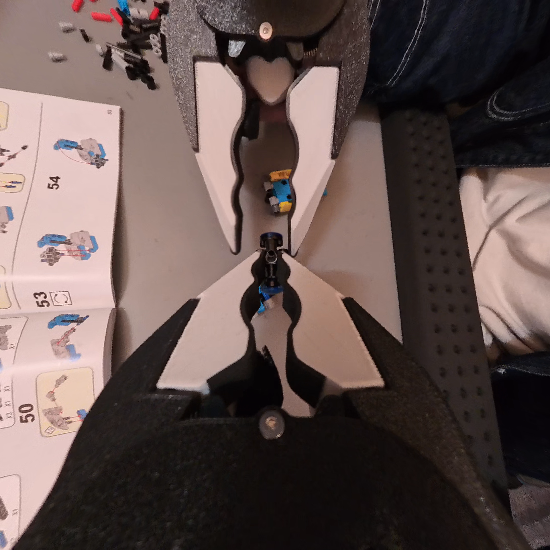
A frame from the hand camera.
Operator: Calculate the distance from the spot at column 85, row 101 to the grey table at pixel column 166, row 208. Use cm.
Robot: roughly 11.6 cm
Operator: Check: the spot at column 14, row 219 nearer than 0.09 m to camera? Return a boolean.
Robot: false
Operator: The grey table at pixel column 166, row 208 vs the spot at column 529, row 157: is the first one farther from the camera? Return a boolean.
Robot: false
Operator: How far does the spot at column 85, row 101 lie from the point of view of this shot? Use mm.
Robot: roughly 203 mm
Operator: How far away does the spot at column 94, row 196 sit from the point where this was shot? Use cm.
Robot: roughly 18.8 cm
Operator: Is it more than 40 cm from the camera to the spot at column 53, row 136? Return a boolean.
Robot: false
